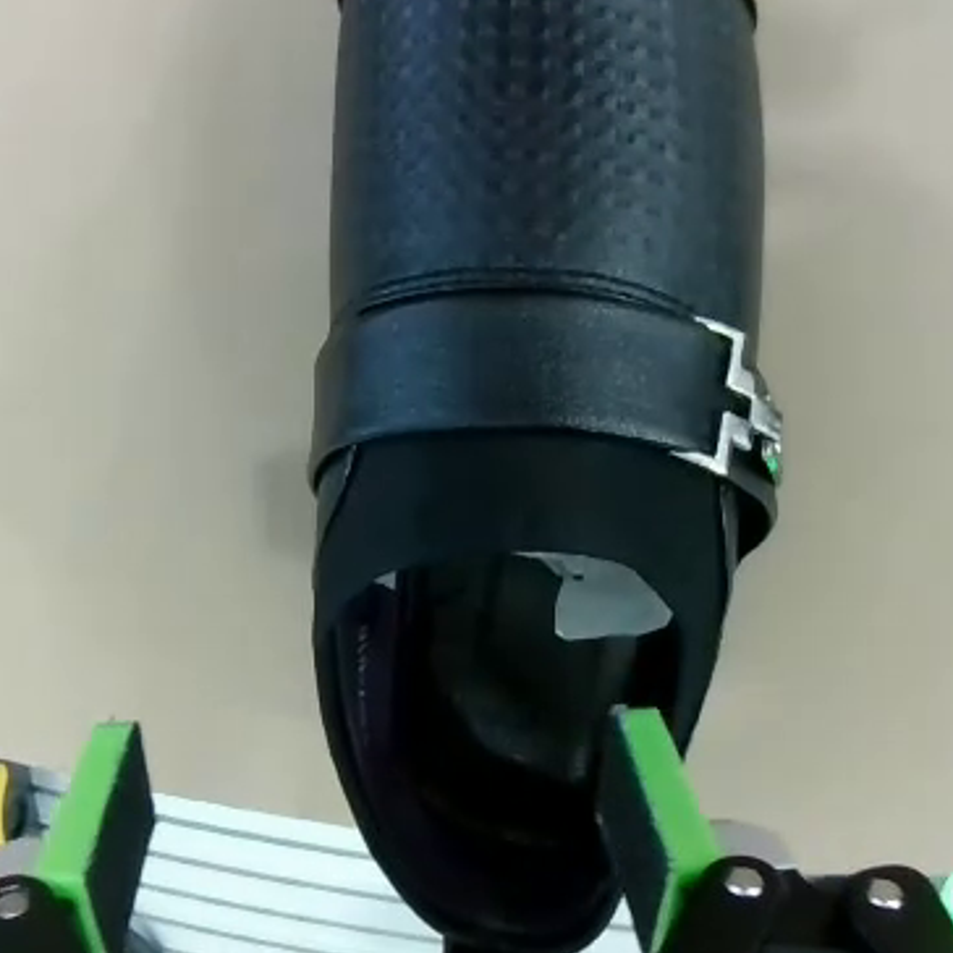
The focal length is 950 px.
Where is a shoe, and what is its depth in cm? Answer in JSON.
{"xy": [545, 223], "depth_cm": 14.2}
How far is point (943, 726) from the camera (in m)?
0.241
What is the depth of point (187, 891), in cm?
51.4
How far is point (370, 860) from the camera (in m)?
0.476
